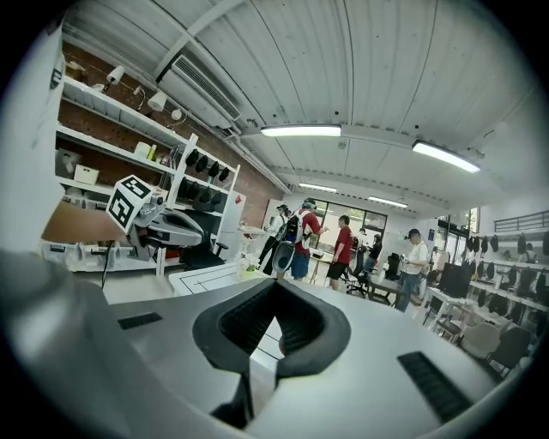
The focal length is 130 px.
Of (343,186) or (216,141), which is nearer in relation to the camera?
(216,141)

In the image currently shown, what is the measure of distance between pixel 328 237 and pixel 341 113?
4.645 metres

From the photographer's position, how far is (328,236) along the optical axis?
17.349ft

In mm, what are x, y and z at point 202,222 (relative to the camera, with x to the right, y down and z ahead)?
(-1249, 88, 2041)

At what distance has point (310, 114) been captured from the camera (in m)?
1.743

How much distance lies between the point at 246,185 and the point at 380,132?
3468 millimetres

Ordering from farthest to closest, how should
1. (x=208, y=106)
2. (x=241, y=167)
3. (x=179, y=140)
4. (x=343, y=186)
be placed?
1. (x=343, y=186)
2. (x=241, y=167)
3. (x=208, y=106)
4. (x=179, y=140)

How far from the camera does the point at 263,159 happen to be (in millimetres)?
4054

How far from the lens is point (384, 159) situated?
2.051m

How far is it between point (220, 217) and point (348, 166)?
321.7 cm

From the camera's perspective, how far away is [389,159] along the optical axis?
2003 mm

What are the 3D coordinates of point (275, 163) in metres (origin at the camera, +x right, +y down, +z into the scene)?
(-0.013, -1.774, 4.069)

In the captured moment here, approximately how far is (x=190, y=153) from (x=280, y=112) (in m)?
1.614

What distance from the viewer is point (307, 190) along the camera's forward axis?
5242 millimetres

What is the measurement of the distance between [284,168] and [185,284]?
170.11 inches

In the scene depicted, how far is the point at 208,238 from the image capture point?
6.370 feet

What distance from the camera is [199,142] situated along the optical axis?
7.089 ft

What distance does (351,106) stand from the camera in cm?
130.4

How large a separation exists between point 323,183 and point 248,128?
3200 millimetres

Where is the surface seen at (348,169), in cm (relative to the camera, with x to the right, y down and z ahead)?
(189.3, -125.6, 302.3)

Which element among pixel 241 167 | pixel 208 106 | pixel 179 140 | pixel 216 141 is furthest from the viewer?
pixel 241 167

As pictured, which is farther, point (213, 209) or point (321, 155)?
point (321, 155)

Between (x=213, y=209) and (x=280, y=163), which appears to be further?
(x=280, y=163)
